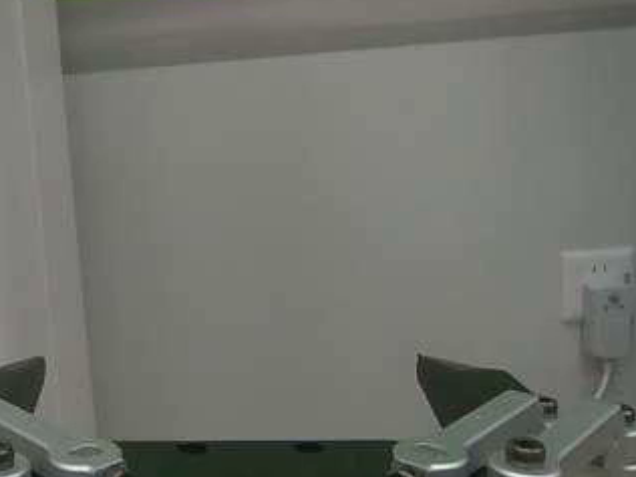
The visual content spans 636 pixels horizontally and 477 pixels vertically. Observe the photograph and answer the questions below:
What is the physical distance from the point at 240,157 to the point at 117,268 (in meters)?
0.200

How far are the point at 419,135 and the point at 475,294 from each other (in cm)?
20.4

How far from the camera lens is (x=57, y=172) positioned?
610 millimetres

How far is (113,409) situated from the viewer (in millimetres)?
972

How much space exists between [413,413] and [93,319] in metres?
0.408

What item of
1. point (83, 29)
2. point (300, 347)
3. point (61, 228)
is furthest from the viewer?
point (300, 347)

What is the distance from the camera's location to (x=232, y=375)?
98.3 centimetres

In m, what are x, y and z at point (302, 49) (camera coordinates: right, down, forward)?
(-0.018, -0.220, 0.918)

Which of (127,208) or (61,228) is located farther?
(127,208)

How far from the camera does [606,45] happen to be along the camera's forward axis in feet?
3.148

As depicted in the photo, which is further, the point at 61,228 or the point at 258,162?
the point at 258,162

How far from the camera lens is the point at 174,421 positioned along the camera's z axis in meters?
0.986

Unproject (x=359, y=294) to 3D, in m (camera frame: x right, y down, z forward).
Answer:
(0.046, 0.067, 0.982)

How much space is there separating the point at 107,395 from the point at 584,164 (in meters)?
0.633

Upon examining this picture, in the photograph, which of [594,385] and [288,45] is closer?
[288,45]

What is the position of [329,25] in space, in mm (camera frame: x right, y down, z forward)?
(12, -247, 917)

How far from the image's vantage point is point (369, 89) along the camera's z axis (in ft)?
3.073

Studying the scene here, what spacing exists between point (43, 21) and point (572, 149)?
645 mm

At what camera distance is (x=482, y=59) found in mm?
945

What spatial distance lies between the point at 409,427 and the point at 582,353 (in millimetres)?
226

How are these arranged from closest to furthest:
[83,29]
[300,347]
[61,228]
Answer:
[61,228] → [83,29] → [300,347]

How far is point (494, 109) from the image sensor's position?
95.9cm

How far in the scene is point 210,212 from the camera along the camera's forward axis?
94.2 centimetres
